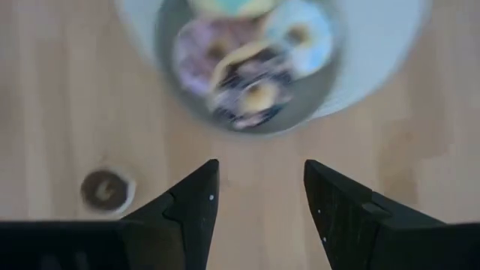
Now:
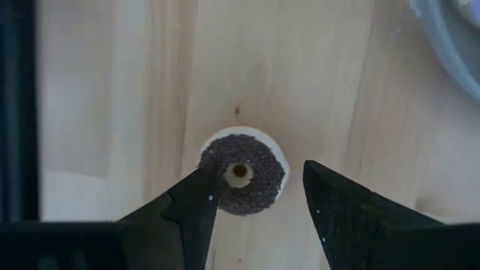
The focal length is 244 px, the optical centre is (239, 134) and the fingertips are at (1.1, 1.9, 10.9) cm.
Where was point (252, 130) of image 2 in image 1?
[114, 166]
